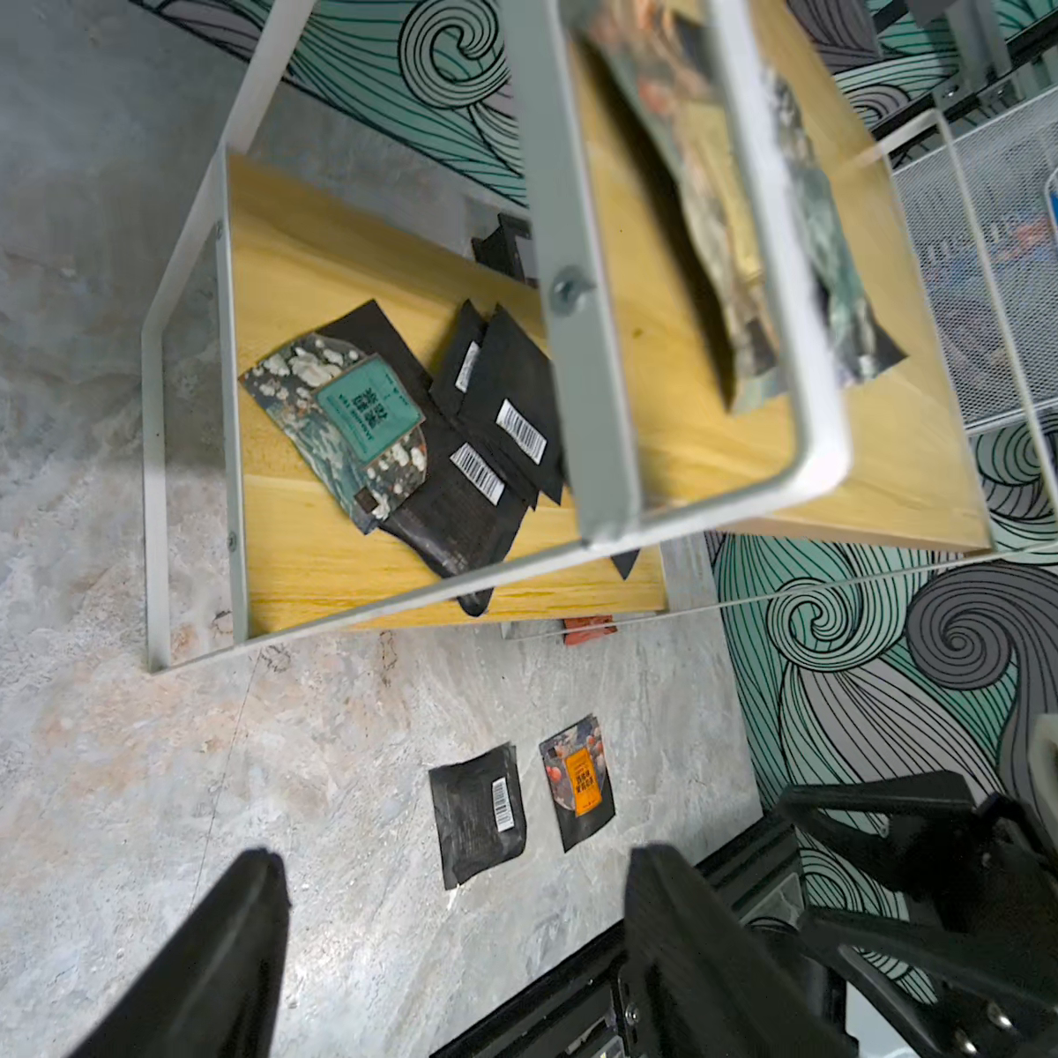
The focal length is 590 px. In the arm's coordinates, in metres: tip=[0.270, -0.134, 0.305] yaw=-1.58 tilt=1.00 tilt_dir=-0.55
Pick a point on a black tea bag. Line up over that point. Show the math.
Black tea bag: at (478, 813)
Spot straight below the gripper: (110, 797)
Offset right in the image ≈ 0.254 m
Offset up in the image ≈ -0.020 m
Image right, in the arm's axes = (cos(yaw), sin(yaw)) = (cos(-1.58), sin(-1.58)) = (-0.009, -1.000)
Image up, in the arm's axes = (-sin(yaw), cos(yaw)) = (1.000, -0.009)
Move = offset right × image right + offset up × image up = 0.254 × (-0.009, -1.000) + (-0.020) × (1.000, -0.009) = (-0.022, -0.254) m
Target = tip + move = (0.270, -0.134) + (-0.022, -0.254) = (0.248, -0.388) m
Distance to move = √((-0.022)² + (-0.254)²) = 0.255 m
Lined up before moving (within 0.02 m)? 0.255 ≥ 0.02, so no
